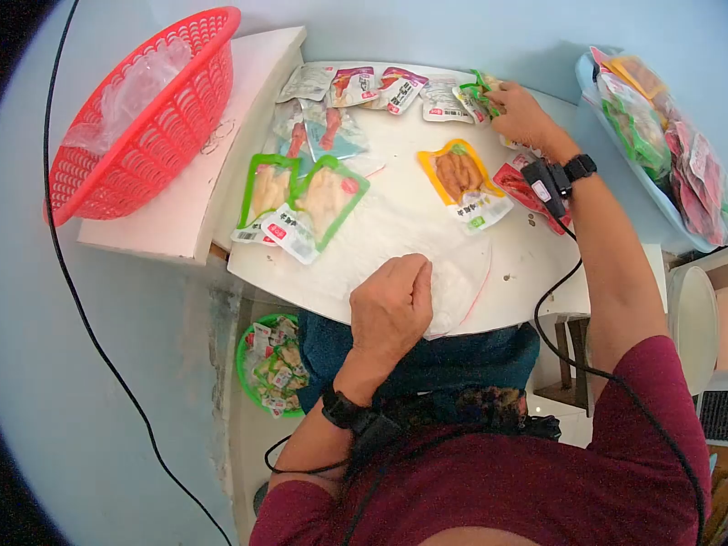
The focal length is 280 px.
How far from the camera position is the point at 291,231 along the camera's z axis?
0.337 metres

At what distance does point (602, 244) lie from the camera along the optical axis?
0.687ft

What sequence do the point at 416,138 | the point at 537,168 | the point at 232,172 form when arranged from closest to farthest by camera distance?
the point at 537,168, the point at 232,172, the point at 416,138

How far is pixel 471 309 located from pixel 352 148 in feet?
0.881

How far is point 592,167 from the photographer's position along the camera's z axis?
0.720ft

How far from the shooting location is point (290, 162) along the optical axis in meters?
0.359

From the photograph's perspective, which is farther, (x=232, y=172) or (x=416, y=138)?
(x=416, y=138)

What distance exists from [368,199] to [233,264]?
0.647ft

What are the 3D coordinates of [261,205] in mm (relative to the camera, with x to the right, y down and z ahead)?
(-142, -91, 356)

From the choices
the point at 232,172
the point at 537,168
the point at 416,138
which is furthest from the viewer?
the point at 416,138

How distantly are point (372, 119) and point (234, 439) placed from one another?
1.045 meters

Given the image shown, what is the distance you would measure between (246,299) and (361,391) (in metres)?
0.759

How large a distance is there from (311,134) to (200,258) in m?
0.232

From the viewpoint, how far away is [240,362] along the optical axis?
83.1 cm

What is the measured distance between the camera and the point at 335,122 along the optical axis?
1.198 feet

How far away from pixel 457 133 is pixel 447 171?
82 mm

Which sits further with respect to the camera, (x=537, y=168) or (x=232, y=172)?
(x=232, y=172)

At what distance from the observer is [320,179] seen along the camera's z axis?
348 mm

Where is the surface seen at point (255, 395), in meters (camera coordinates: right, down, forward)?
(-0.353, 0.387, 0.782)

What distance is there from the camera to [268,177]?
14.04 inches

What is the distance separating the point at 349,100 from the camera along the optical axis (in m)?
0.382

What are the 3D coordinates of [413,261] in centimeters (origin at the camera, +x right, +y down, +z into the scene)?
(5.1, -1.2, 28.9)
